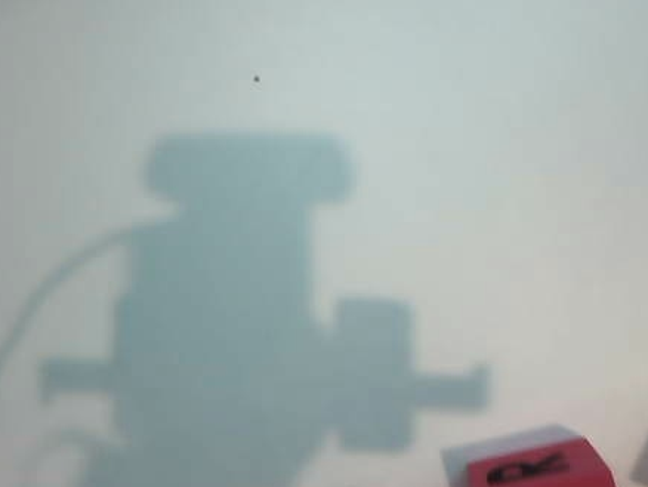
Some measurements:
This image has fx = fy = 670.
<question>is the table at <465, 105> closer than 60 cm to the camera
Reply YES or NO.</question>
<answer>YES</answer>
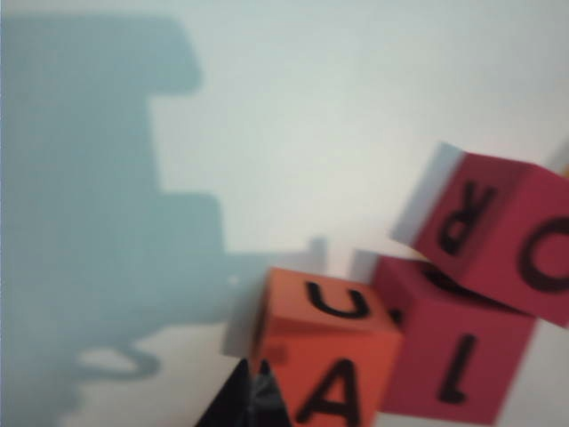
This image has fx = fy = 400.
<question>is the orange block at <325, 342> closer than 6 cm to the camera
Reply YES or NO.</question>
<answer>NO</answer>
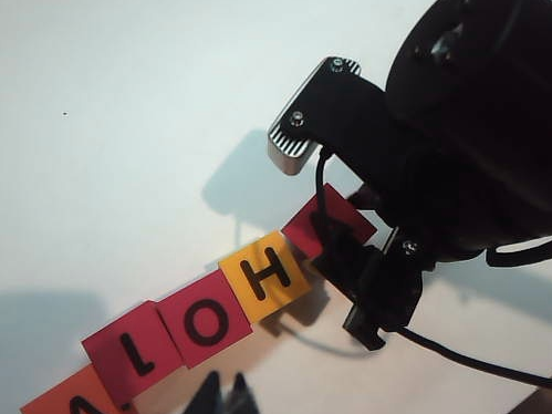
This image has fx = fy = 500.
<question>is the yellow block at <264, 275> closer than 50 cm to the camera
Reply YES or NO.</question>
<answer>YES</answer>
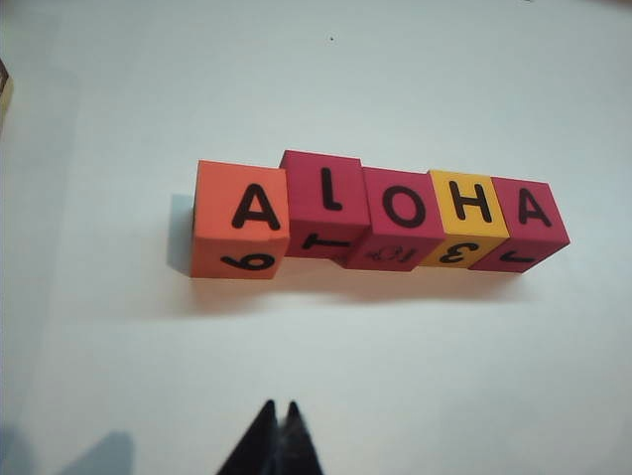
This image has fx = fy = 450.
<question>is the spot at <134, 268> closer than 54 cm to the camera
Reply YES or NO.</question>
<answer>YES</answer>
